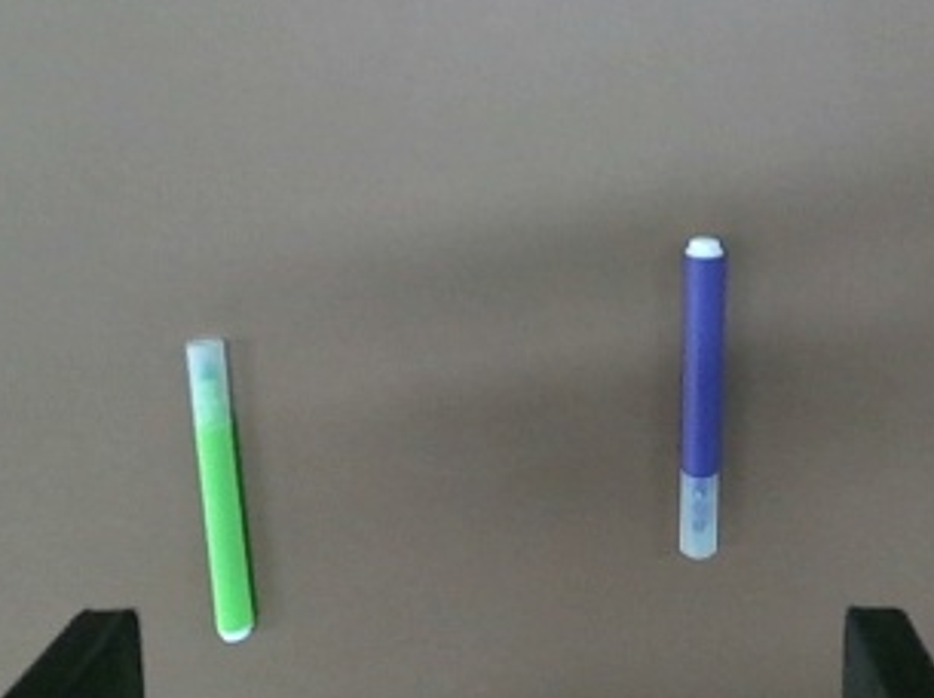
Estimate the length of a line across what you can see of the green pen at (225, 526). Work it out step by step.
True size ~ 13.6 cm
Endpoints: (204, 337), (239, 641)
Apparent size = sqrt((239 - 204)**2 + (641 - 337)**2) = 306 px
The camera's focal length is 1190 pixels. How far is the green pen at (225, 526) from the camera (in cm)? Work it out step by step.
Depth = focal length * true size / apparent size = 1190 * 13.6 / 306 = 52.9 cm
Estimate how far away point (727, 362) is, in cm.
48.4
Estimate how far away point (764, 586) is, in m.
0.498
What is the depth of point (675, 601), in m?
0.502
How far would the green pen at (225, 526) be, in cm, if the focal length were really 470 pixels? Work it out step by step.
Depth = focal length * true size / apparent size = 470 * 13.6 / 306 = 20.9 cm
